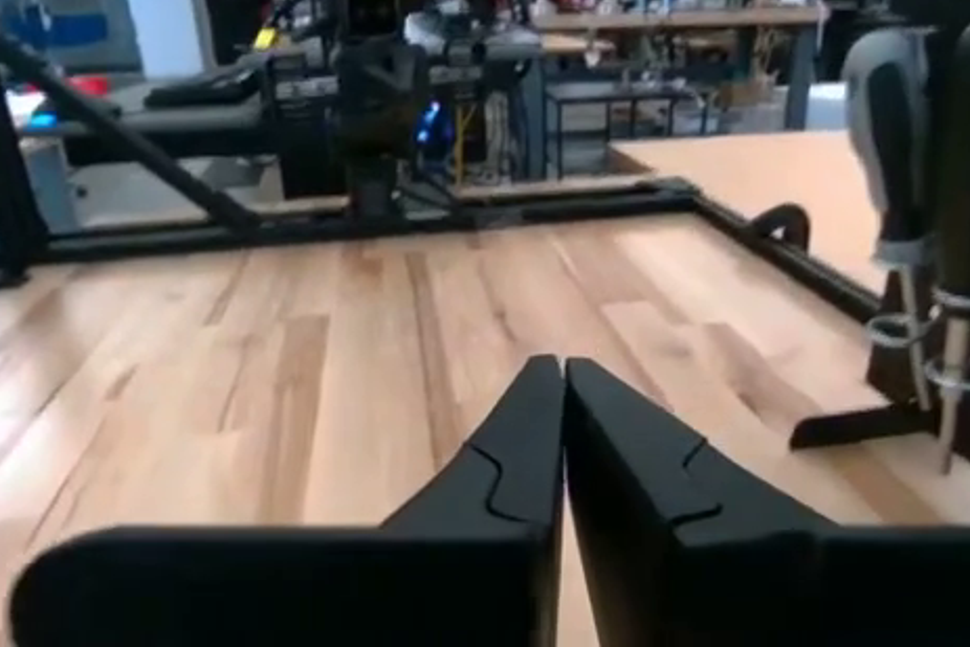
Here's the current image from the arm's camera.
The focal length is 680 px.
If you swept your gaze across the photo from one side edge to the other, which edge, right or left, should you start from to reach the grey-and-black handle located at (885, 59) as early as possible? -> right
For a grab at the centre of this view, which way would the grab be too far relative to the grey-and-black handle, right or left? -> left
